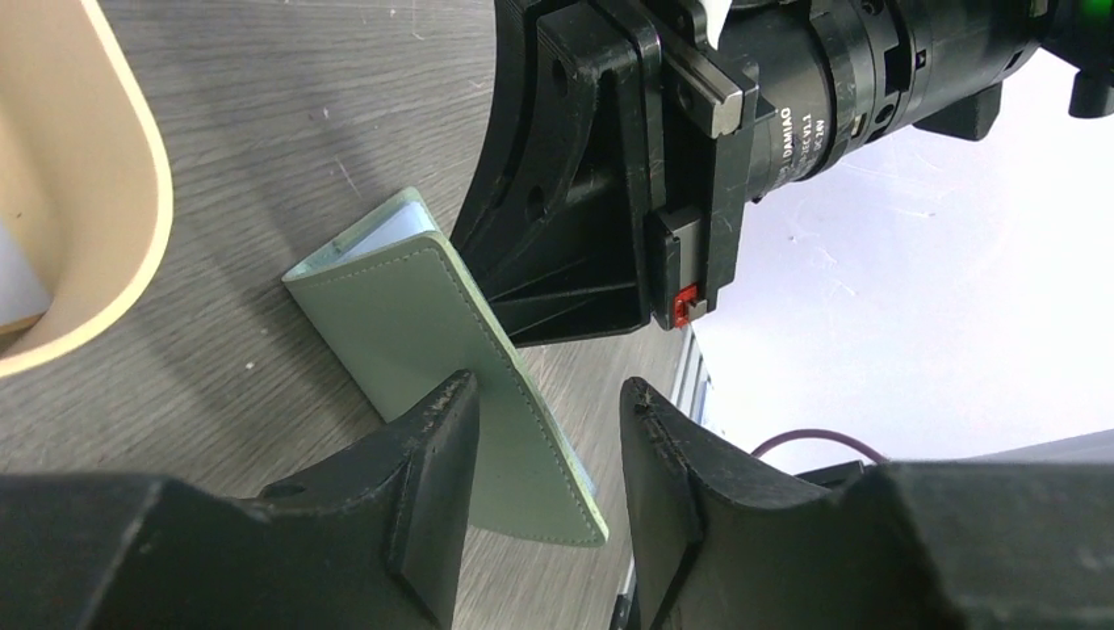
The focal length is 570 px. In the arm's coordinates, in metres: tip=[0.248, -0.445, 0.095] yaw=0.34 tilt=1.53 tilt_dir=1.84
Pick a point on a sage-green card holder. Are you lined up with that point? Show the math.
Sage-green card holder: pixel (384, 289)
Where the gripper would land if lowered straight down: (529, 391)
Offset right in the picture ~ -0.036 m
Offset up in the picture ~ 0.018 m
Picture right, in the arm's axes = (cos(yaw), sin(yaw)) = (cos(0.34), sin(0.34)) = (0.943, 0.333)
Picture up, in the arm's axes = (-sin(yaw), cos(yaw)) = (-0.333, 0.943)
Move = offset right * picture right + offset up * picture up = -0.036 * (0.943, 0.333) + 0.018 * (-0.333, 0.943) = (-0.040, 0.005) m
Target = tip + move = (0.248, -0.445) + (-0.040, 0.005) = (0.208, -0.440) m
Distance to move = sqrt((-0.040)**2 + 0.005**2) = 0.040 m
Lined up (within 0.02 m)? 0.040 >= 0.02, so no
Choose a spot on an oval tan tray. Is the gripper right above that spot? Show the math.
Oval tan tray: pixel (87, 190)
Where the gripper would land if lowered straight down: (529, 391)
Offset right in the picture ~ -0.093 m
Offset up in the picture ~ 0.013 m
Picture right, in the arm's axes = (cos(yaw), sin(yaw)) = (cos(0.34), sin(0.34)) = (0.943, 0.333)
Picture up, in the arm's axes = (-sin(yaw), cos(yaw)) = (-0.333, 0.943)
Move = offset right * picture right + offset up * picture up = -0.093 * (0.943, 0.333) + 0.013 * (-0.333, 0.943) = (-0.092, -0.019) m
Target = tip + move = (0.248, -0.445) + (-0.092, -0.019) = (0.156, -0.464) m
Distance to move = sqrt((-0.092)**2 + (-0.019)**2) = 0.094 m
Lined up (within 0.02 m)? 0.094 >= 0.02, so no
